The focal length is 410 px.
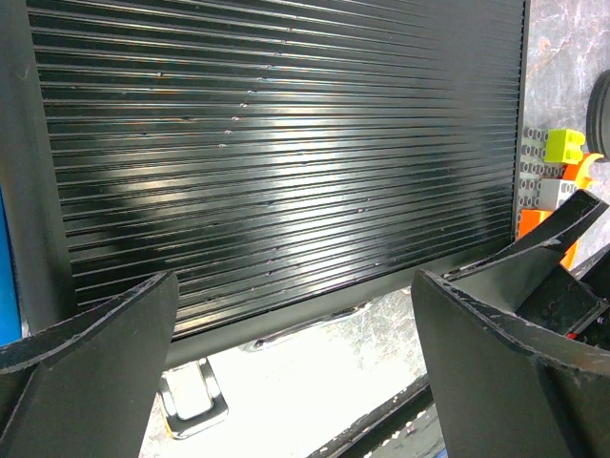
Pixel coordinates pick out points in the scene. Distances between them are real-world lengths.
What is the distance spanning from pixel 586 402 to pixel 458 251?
203 millimetres

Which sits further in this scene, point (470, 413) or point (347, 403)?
point (347, 403)

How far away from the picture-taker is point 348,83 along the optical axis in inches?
7.45

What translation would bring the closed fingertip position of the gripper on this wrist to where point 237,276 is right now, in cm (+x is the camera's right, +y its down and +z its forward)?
(-2.3, 0.0, 1.9)

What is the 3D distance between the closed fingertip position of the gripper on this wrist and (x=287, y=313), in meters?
0.040

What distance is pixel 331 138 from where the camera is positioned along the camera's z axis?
0.188 metres

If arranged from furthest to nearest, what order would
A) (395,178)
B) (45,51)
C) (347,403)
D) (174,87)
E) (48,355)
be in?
1. (347,403)
2. (395,178)
3. (174,87)
4. (45,51)
5. (48,355)

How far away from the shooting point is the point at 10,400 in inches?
2.45

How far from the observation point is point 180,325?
0.156 meters

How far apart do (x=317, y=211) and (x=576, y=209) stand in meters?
0.196

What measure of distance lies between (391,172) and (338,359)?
15.3cm

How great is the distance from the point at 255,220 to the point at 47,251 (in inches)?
2.95

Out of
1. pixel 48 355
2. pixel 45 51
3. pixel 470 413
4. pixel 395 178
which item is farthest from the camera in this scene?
pixel 395 178

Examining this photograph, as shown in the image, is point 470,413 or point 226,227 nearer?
point 470,413

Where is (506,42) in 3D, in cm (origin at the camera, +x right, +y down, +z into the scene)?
(12.6, -11.6, 25.8)

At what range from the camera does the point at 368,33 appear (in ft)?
0.632

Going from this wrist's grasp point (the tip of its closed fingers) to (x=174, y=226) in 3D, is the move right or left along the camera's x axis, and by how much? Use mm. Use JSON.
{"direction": "left", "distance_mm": 43}

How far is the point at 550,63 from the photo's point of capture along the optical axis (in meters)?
0.417

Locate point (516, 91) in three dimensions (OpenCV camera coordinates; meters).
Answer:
(0.139, -0.091, 0.272)

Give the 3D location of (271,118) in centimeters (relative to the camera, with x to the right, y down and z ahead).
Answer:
(-1.4, -4.5, 16.8)

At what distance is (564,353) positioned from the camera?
0.251 feet

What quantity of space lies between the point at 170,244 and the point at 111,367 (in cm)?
6.0

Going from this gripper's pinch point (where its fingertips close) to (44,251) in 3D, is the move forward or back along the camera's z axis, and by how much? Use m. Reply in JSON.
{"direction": "back", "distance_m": 0.022}

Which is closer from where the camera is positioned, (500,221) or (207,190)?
(207,190)

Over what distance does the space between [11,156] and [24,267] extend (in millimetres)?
36

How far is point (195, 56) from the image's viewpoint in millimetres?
147

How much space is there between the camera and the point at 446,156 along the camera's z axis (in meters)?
0.237
